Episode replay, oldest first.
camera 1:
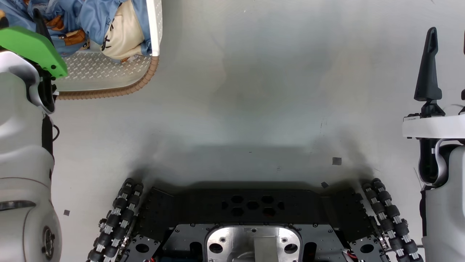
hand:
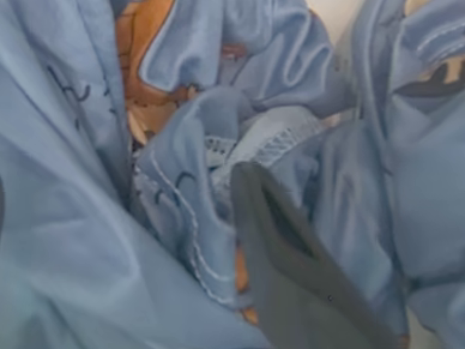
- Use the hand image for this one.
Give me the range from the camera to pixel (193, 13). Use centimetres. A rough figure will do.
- 14 centimetres.
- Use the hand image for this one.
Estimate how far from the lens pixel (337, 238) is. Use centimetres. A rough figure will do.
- It's roughly 14 centimetres from the lens.
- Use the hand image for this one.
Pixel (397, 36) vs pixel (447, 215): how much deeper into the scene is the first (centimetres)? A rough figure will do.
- Roughly 3 centimetres.
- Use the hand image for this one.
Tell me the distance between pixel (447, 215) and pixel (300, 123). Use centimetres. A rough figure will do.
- I get 4 centimetres.
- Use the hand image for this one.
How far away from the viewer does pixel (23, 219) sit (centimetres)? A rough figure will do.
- Around 11 centimetres.
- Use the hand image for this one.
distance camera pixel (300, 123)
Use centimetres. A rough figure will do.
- 16 centimetres, roughly.
